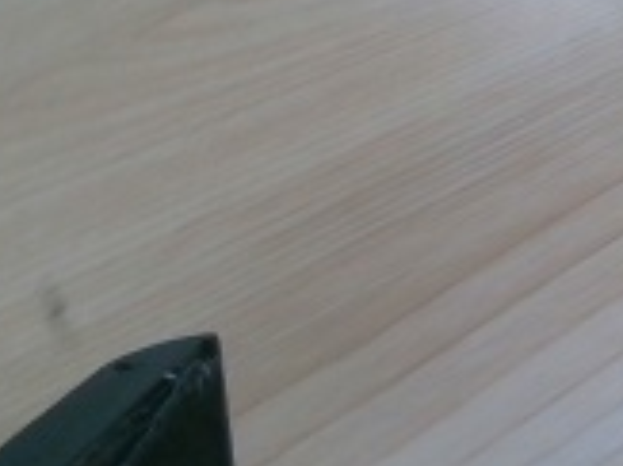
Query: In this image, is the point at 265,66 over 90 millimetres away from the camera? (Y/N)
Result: Y
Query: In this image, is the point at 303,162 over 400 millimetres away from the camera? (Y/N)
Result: N
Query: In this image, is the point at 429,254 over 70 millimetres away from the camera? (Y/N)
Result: Y
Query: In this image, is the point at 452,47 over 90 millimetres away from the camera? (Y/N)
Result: Y
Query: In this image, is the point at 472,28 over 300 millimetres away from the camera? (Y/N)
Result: N
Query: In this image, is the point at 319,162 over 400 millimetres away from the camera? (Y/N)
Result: N
